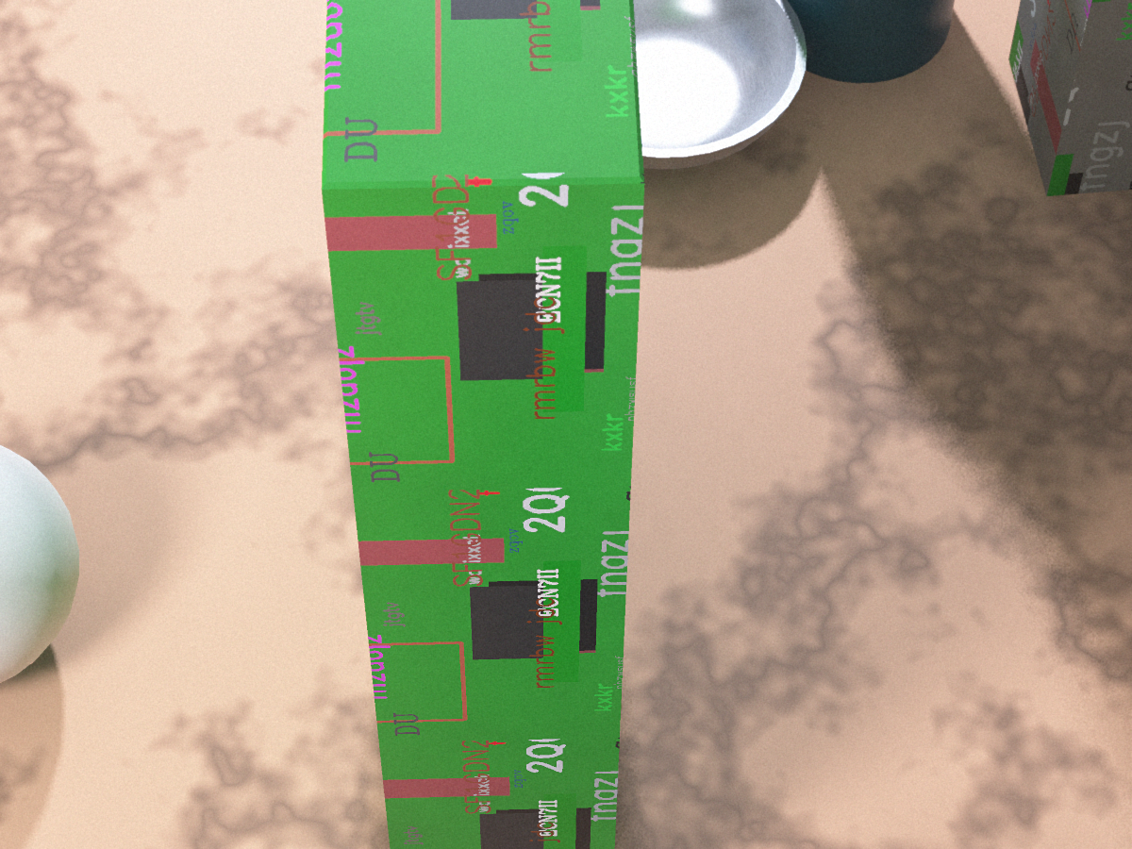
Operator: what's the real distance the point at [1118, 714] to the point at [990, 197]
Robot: Close to 17.8 cm.
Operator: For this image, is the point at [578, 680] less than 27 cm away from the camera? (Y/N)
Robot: N
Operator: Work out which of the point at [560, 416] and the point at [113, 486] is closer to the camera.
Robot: The point at [560, 416], it seems.
